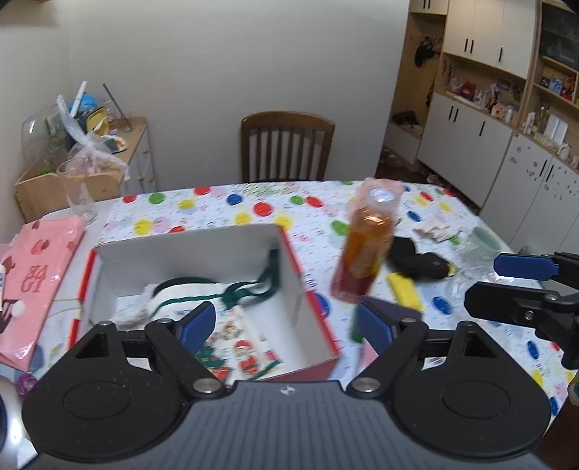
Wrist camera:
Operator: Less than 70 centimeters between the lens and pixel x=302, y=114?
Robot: nope
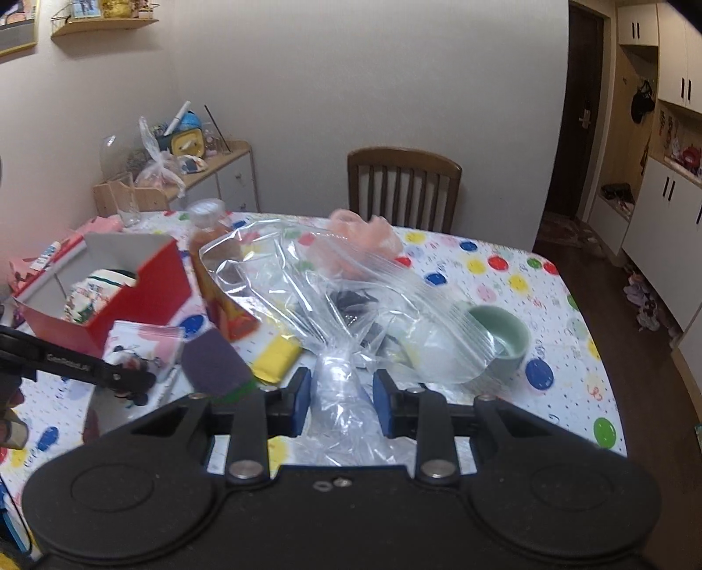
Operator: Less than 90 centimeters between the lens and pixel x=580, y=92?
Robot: nope
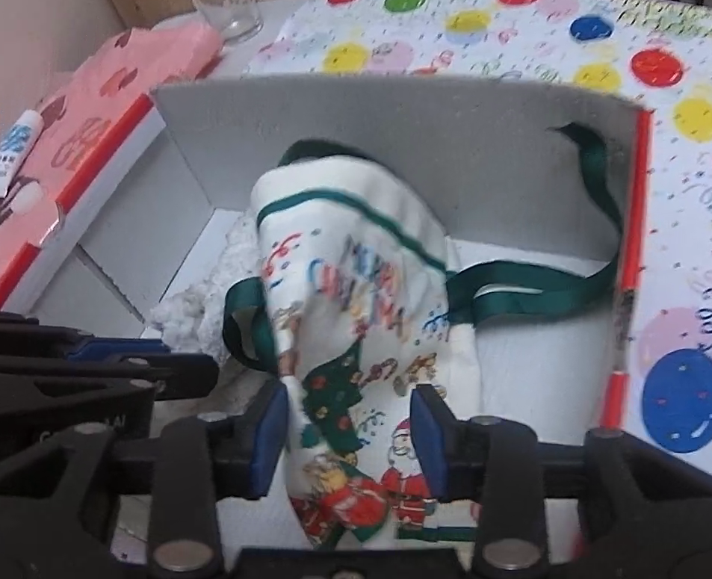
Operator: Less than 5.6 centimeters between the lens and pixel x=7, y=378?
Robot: nope
